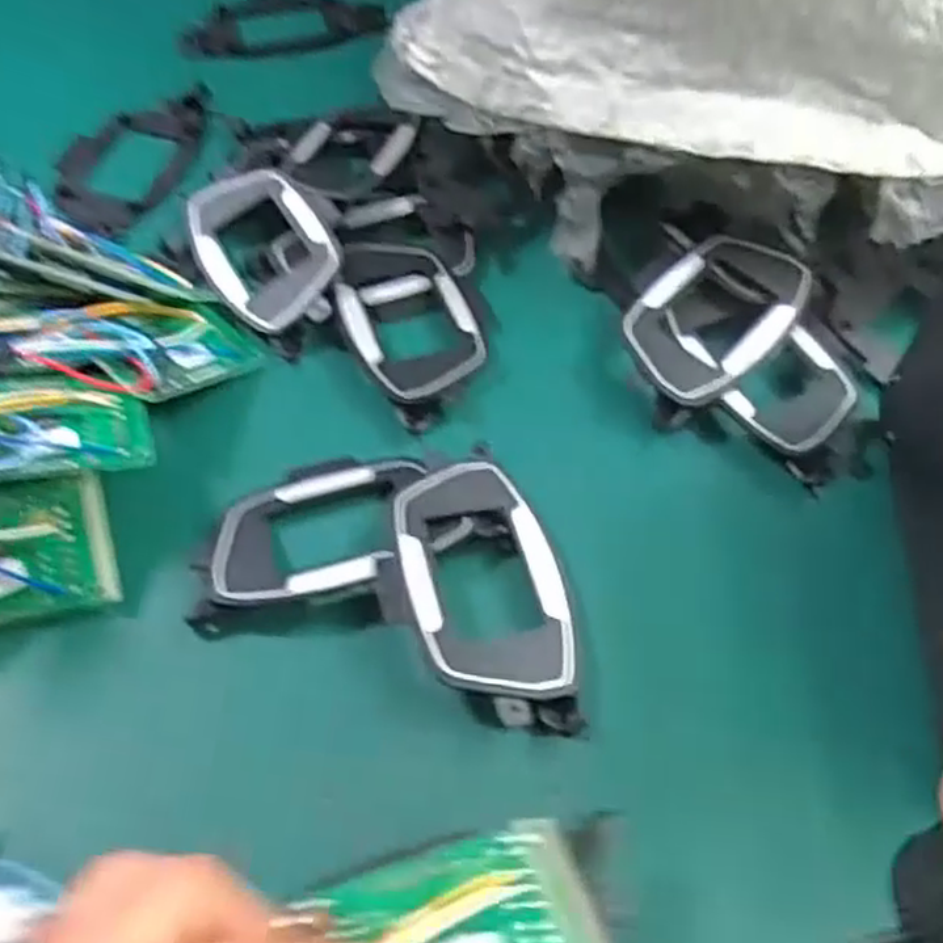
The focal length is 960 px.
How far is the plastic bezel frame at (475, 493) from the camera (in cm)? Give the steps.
Endpoints: (457, 461), (516, 729)
Actual span ≈ 10.4 cm
Span in pixels = √((516 - 457)² + (729 - 461)²) = 274 px
Depth = focal length × actual span / span in pixels = 960 × 10.4 / 274 = 36.4 cm
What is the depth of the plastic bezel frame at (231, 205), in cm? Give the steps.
Endpoints: (198, 190), (303, 317)
Actual span ≈ 8.0 cm
Span in pixels = √((303 - 198)² + (317 - 190)²) = 165 px
Depth = focal length × actual span / span in pixels = 960 × 8.0 / 165 = 46.5 cm
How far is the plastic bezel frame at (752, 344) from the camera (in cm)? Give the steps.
Endpoints: (646, 377), (790, 255)
Actual span ≈ 8.7 cm
Span in pixels = √((790 - 646)² + (377 - 255)²) = 189 px
Depth = focal length × actual span / span in pixels = 960 × 8.7 / 189 = 44.2 cm
